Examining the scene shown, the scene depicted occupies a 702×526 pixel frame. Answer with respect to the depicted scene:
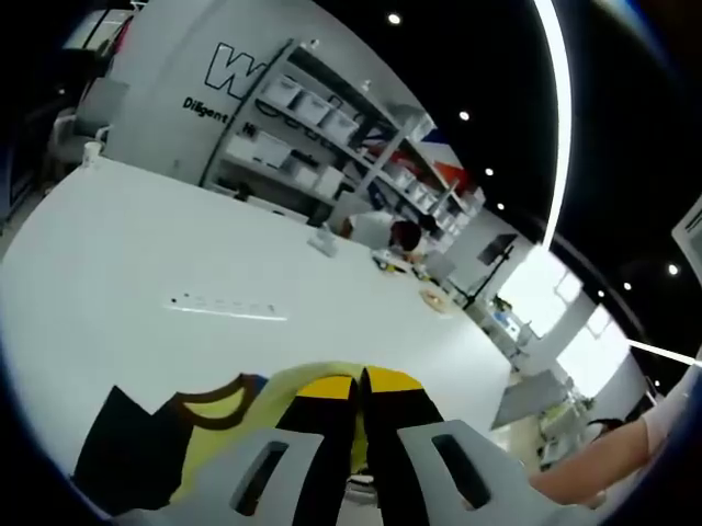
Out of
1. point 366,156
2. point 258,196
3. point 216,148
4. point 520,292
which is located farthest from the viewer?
point 520,292

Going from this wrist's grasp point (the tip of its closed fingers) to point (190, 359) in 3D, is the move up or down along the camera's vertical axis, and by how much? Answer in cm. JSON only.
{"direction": "down", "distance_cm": 10.2}

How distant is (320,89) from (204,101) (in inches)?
50.29

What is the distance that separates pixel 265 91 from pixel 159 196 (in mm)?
1482

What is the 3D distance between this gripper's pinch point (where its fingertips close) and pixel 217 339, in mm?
337

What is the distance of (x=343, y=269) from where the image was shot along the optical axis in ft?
3.181

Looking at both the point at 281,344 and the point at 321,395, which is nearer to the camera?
the point at 321,395

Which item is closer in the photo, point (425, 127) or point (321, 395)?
point (321, 395)

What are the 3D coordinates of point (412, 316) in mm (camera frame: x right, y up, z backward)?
(257, -239, -1000)

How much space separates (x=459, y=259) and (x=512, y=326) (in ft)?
7.886

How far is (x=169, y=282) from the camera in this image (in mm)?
352

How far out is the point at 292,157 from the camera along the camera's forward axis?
7.545ft

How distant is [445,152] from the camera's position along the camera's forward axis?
12.355 feet

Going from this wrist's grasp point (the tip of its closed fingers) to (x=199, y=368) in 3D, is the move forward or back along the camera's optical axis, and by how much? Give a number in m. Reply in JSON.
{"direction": "forward", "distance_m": 0.149}

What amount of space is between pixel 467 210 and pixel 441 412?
476.9cm

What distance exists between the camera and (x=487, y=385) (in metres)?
0.838

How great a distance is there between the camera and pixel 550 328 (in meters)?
3.872

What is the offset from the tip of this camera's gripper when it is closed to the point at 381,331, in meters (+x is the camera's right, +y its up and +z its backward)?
(0.086, -0.172, -0.604)

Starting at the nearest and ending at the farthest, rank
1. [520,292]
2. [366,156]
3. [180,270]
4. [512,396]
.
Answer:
[180,270] < [512,396] < [366,156] < [520,292]

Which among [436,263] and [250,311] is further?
[436,263]

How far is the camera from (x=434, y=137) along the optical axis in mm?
3408

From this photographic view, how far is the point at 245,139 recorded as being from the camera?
1585 mm

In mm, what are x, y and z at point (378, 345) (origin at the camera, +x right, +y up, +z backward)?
(69, -244, -651)

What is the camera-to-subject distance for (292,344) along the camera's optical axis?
1.496 feet

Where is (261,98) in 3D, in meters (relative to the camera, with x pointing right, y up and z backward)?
(-0.727, 1.276, -1.368)

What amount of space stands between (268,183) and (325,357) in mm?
2350

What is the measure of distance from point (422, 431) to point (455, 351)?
3.503 feet
